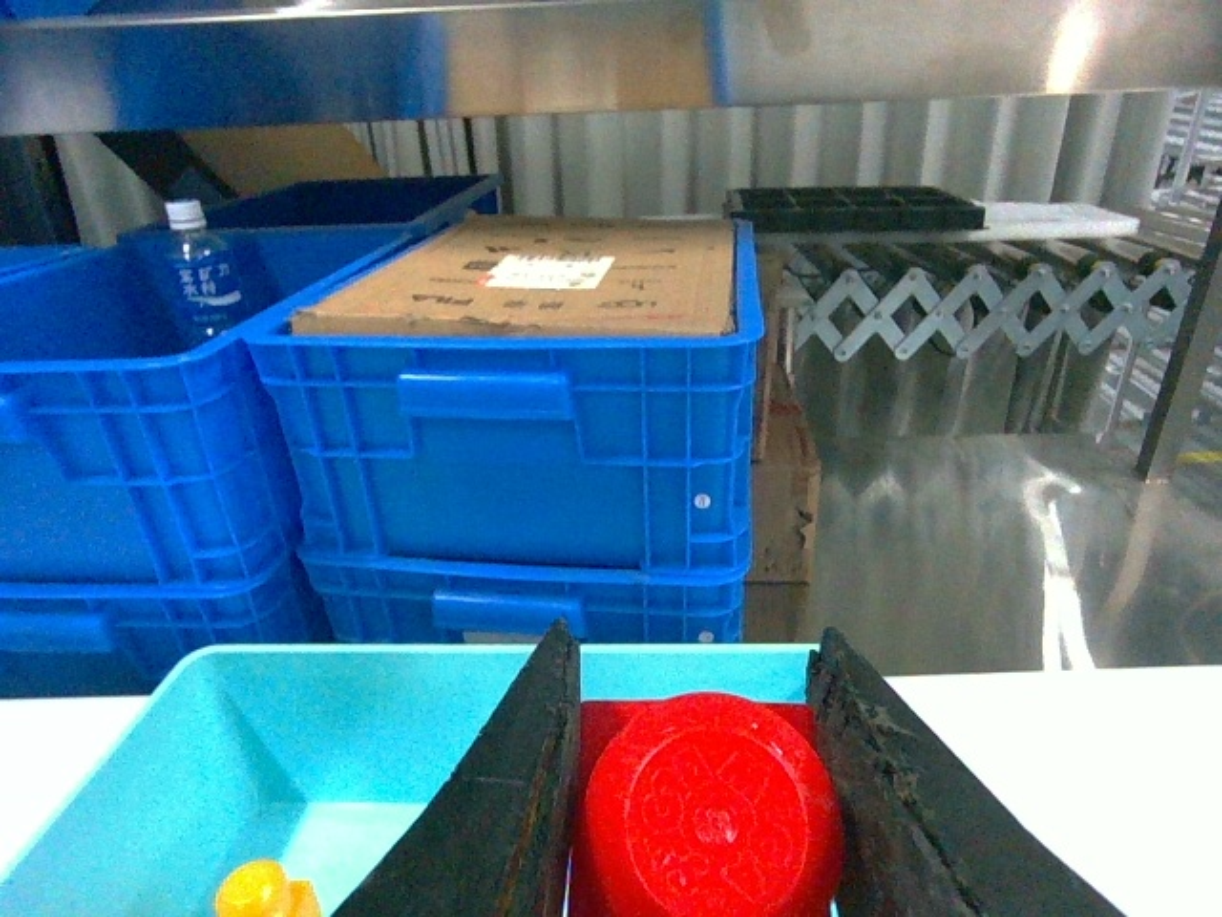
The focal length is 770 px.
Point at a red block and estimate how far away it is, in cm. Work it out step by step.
Pixel: (707, 814)
Endpoints: (581, 805), (837, 805)
Apparent size = 837 - 581 = 256 px
Physical size ≈ 2.7 cm
Depth = focal length × physical size / apparent size = 770 × 2.7 / 256 = 8.1 cm
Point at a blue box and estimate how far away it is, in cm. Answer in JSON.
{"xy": [230, 736], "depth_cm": 37.8}
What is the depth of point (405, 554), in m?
0.53
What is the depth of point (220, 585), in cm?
49.9
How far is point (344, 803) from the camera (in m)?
0.40
